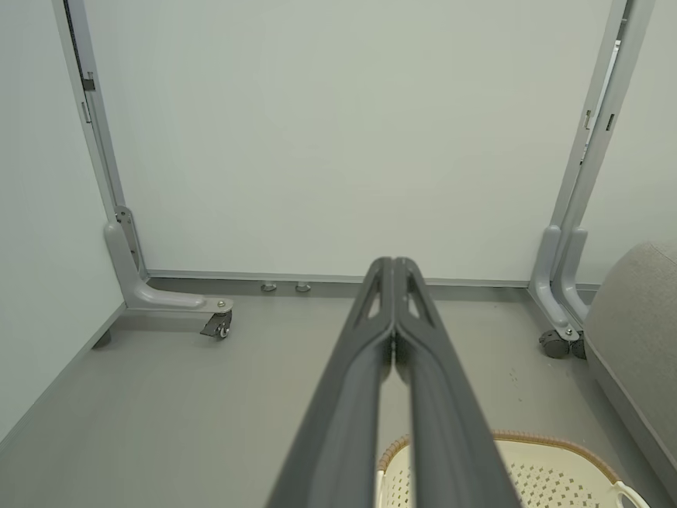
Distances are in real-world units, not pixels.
the point at (x=219, y=461) distance from the point at (x=514, y=80): 85.5 centimeters.
more distant: the point at (x=514, y=80) or the point at (x=506, y=260): The point at (x=506, y=260).
the point at (x=219, y=461) vs the point at (x=246, y=81) nearer: The point at (x=219, y=461).
measured distance the point at (x=246, y=81) to the point at (x=256, y=34): 8.4 centimeters.
distance from camera to the point at (x=256, y=34): 69.1 centimeters.
depth reading for the point at (x=212, y=302): 84.3 centimeters.
the point at (x=245, y=222) camera distance: 87.3 centimeters.
